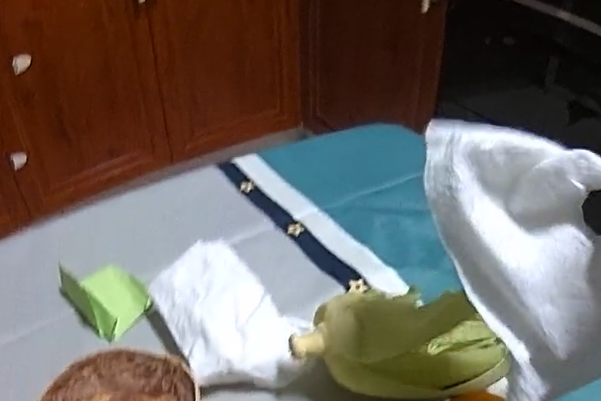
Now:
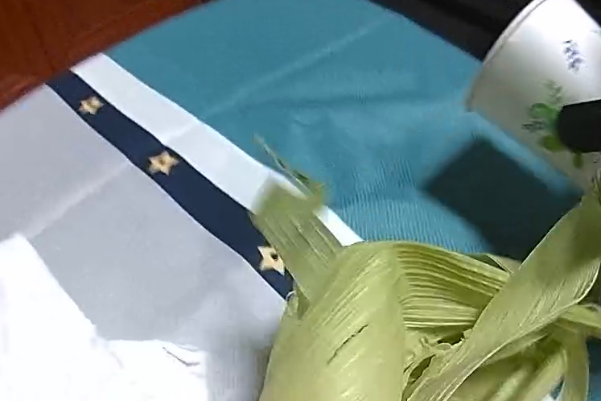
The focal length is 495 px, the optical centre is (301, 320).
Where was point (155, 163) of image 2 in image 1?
[291, 229]
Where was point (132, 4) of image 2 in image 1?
[246, 114]
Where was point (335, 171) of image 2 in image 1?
[397, 250]
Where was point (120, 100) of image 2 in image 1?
[266, 187]
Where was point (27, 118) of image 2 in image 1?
[193, 186]
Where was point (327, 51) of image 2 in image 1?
[402, 180]
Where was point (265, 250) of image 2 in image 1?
[354, 282]
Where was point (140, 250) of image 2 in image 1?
[279, 272]
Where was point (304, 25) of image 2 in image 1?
[390, 160]
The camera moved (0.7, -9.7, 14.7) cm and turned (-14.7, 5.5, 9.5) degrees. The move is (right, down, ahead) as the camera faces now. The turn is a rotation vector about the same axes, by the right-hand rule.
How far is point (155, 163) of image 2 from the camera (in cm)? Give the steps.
Same point in image 1: (291, 229)
Lens distortion: too large to triangulate
Estimated depth: about 25.0 cm
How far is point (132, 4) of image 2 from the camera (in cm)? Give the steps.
Same point in image 1: (246, 114)
Lens distortion: too large to triangulate
Estimated depth: about 93.6 cm
